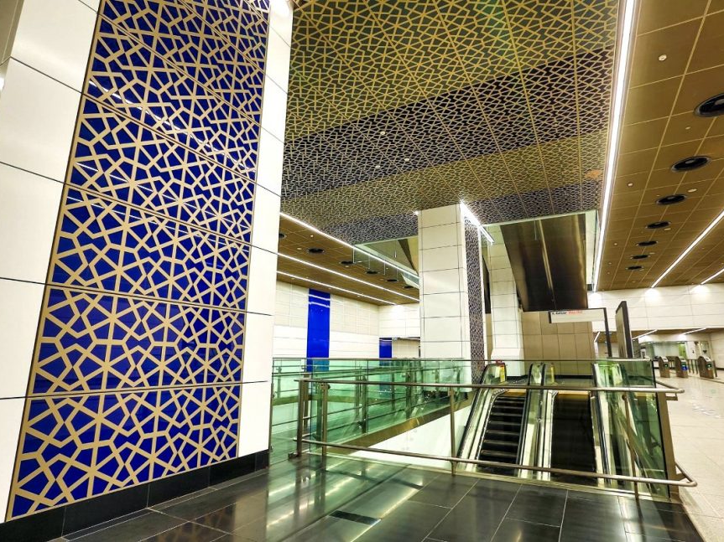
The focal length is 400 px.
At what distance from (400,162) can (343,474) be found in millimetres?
5503

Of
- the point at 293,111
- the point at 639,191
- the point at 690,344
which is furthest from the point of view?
the point at 690,344

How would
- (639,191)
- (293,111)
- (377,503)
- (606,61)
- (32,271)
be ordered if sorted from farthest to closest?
(639,191), (293,111), (606,61), (377,503), (32,271)

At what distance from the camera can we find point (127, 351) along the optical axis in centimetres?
272

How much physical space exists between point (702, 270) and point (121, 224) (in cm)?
2173

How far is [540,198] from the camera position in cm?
907

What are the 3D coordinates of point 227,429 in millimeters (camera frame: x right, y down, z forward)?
(-1097, 1301, 3352)

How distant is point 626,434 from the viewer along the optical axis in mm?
4219

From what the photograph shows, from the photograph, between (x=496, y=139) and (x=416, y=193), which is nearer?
(x=496, y=139)

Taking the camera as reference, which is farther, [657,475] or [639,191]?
[639,191]

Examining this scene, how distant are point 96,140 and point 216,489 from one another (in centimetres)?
261

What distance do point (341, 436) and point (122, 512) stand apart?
2.43 m

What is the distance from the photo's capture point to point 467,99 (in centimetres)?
559

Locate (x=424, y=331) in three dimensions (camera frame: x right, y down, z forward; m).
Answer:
(1.47, 1.40, 9.35)

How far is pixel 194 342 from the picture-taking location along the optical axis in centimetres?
314

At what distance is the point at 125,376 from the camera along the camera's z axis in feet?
8.80

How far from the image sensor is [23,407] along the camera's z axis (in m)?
2.19

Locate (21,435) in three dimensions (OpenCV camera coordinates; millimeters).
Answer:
(-1778, 860, 2171)

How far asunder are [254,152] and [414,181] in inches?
192

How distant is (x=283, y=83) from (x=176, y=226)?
2194 millimetres

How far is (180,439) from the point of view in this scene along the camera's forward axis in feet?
9.81

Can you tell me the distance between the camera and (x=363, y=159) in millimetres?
7409

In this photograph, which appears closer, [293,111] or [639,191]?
[293,111]
